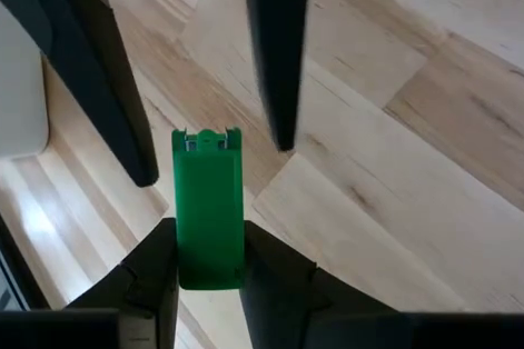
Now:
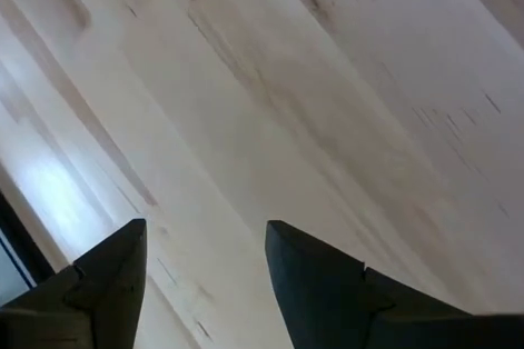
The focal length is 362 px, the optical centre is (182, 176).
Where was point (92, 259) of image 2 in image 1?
on the gripper
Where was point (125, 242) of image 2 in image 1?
on the gripper
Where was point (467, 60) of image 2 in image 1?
[511, 247]
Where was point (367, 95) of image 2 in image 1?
[425, 274]
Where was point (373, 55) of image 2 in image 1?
[421, 240]
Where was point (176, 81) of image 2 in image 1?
hidden
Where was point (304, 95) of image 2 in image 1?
[365, 273]
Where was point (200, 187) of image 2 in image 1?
out of view
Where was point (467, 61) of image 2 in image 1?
[511, 248]
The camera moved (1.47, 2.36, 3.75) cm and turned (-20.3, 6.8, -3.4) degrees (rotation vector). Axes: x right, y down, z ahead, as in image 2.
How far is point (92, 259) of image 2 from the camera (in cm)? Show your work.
Same point in image 1: it moves with the camera, so can't triangulate
Estimated depth: about 7.5 cm
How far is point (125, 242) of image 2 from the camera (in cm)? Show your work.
Same point in image 1: it moves with the camera, so can't triangulate
Estimated depth: about 8.3 cm
